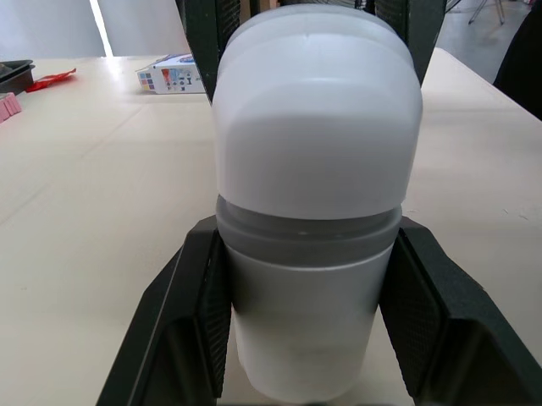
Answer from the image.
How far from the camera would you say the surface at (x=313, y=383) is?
~3.4 inches
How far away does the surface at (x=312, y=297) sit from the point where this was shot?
~2.7 inches
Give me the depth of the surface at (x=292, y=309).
~2.8 inches
